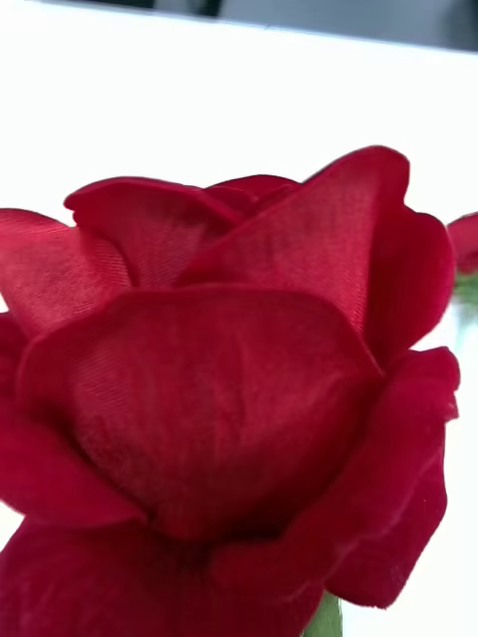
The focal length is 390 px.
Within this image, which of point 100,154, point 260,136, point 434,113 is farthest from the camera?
point 434,113

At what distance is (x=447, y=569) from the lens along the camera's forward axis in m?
0.321

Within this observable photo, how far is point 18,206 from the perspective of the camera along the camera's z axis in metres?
0.273

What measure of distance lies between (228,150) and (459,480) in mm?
354

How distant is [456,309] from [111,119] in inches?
14.02

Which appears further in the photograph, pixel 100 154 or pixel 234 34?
pixel 234 34

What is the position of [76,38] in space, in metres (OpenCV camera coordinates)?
(-0.130, -0.228, 0.313)

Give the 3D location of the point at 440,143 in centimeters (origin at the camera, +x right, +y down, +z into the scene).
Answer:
(22.3, -19.2, 42.3)

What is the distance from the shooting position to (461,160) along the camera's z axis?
0.428m

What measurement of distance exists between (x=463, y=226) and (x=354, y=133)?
0.456ft

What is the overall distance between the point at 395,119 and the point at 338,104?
0.230ft

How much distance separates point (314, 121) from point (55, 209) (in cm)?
25.0

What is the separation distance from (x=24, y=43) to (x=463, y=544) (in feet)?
1.785

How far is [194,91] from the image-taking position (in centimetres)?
33.8

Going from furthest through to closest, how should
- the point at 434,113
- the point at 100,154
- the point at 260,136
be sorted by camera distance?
the point at 434,113 → the point at 260,136 → the point at 100,154

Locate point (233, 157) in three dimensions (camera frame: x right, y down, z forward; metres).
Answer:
(-0.003, -0.139, 0.336)

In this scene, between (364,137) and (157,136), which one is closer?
(157,136)

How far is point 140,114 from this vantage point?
31.7 centimetres

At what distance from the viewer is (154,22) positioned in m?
0.339

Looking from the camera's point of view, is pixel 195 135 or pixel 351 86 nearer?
pixel 195 135

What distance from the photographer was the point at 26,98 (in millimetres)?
291

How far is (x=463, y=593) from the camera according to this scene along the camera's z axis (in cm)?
32.1

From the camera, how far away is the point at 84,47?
12.36 inches
